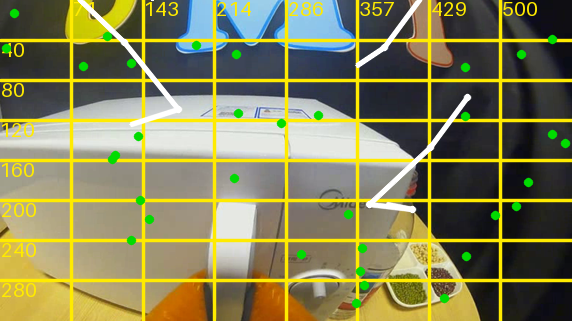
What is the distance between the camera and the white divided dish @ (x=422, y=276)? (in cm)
About 29.1 cm
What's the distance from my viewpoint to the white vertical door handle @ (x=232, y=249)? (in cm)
About 10.0 cm
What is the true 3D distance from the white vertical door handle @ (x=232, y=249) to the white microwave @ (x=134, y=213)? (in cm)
About 6.6 cm
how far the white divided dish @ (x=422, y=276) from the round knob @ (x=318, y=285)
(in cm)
About 27.3 cm
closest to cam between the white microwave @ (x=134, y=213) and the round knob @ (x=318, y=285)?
The white microwave
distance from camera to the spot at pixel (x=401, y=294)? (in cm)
About 26.1 cm
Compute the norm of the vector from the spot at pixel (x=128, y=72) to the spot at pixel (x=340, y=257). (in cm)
About 58.6 cm
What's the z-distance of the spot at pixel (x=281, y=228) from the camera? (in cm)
About 12.5 cm
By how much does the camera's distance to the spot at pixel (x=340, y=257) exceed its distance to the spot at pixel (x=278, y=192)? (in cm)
About 2.4 cm
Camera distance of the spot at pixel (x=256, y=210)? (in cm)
About 11.8 cm
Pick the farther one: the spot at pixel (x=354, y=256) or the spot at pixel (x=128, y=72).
The spot at pixel (x=128, y=72)
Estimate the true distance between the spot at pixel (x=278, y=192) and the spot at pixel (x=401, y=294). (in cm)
About 29.7 cm
